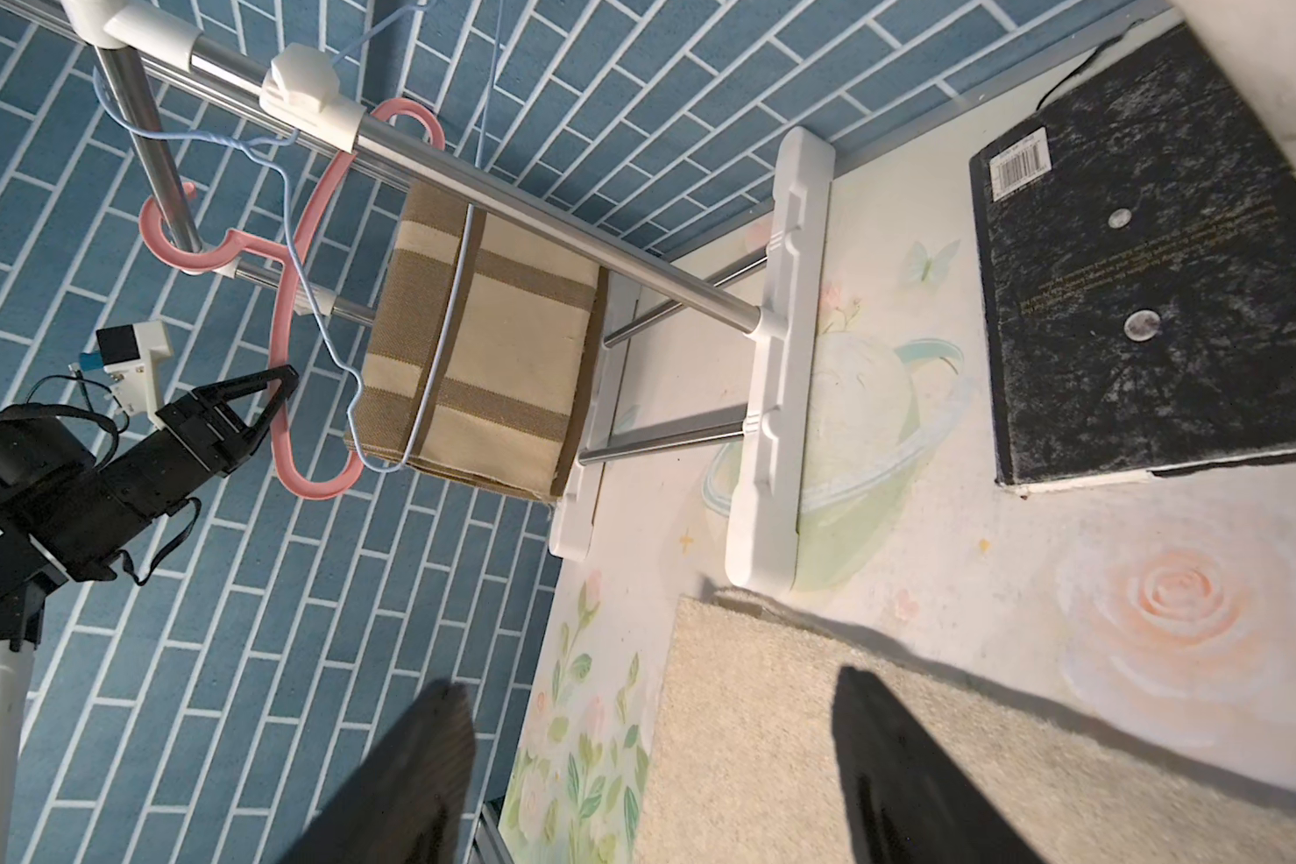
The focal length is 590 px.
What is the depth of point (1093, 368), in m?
0.297
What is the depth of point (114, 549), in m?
0.435
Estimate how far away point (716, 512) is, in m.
0.547
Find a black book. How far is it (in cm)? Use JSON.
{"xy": [1197, 335], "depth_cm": 26.4}
